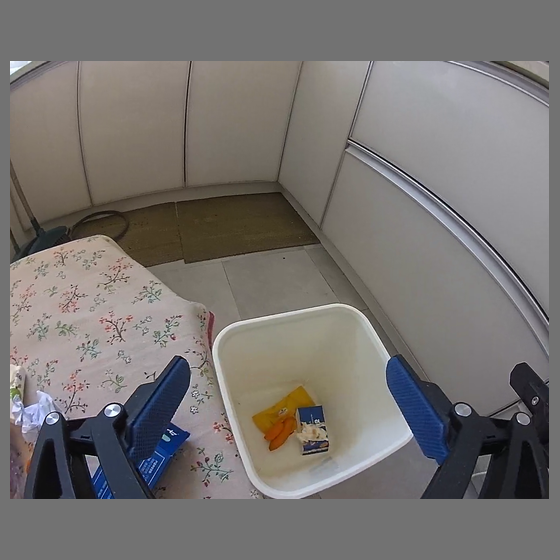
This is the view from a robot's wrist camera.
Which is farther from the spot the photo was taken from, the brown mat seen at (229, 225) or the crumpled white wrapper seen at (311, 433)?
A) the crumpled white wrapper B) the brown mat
B
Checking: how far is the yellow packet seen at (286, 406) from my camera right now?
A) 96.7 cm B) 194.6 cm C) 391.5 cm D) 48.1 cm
D
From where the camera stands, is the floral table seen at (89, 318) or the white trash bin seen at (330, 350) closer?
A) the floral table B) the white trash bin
A
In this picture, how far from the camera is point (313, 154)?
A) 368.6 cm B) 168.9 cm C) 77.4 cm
C
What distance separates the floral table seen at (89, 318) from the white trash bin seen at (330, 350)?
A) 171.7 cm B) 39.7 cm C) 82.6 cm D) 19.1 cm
B
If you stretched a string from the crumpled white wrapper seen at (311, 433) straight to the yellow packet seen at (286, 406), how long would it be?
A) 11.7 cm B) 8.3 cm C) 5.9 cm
B
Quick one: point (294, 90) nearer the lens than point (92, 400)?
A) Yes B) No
B
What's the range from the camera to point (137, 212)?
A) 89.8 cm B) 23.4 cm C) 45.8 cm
A
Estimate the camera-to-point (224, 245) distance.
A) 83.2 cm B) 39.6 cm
A
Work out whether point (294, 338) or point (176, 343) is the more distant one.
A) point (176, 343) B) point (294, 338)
B
